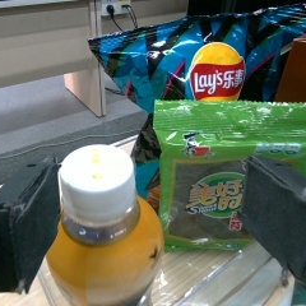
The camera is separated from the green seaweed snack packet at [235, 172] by 8.1 inches.
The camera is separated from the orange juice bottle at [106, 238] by 4.4 inches.
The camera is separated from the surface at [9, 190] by 2.8 inches.
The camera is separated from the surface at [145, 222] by 5.0 inches.
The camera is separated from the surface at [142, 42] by 8.1 inches.
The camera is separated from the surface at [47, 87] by 81.2 inches.
